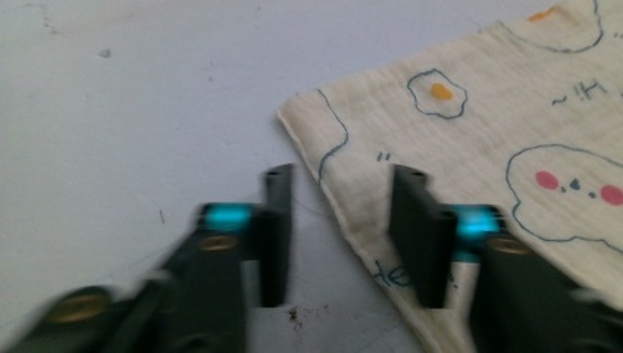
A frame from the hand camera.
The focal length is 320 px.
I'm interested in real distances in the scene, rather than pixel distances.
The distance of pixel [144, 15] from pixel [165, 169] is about 110 millimeters.
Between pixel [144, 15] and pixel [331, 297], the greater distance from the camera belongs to pixel [144, 15].
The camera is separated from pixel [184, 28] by 171 millimeters.
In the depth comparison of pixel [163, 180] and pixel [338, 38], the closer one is pixel [163, 180].
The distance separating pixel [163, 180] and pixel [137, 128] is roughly 31 millimeters.
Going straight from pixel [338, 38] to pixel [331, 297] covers 131 millimeters.
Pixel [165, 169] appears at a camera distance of 122 millimeters.
